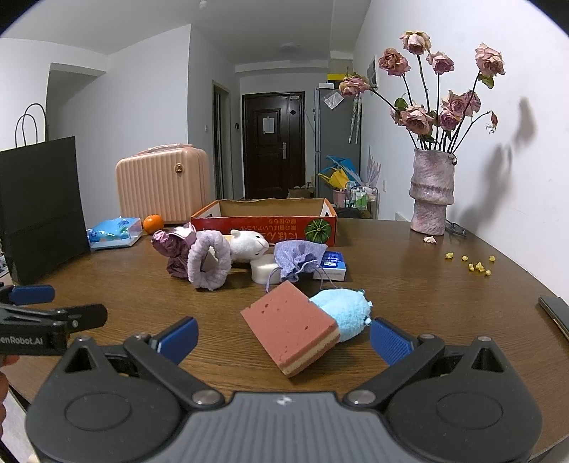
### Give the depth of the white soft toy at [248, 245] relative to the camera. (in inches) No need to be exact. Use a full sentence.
Along the camera's viewing axis, the white soft toy at [248, 245] is 16 in out.

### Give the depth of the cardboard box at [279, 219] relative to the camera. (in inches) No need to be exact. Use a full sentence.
Along the camera's viewing axis, the cardboard box at [279, 219] is 22 in out.

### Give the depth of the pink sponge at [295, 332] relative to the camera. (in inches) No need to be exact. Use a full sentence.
Along the camera's viewing axis, the pink sponge at [295, 332] is 10 in out.

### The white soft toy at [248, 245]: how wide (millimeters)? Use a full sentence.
The white soft toy at [248, 245] measures 60 mm across.

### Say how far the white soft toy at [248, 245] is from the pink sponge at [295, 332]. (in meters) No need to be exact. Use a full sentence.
The direct distance between the white soft toy at [248, 245] and the pink sponge at [295, 332] works out to 0.19 m.

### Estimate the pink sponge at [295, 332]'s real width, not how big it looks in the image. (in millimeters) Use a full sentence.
The physical width of the pink sponge at [295, 332] comes out to 67 mm.

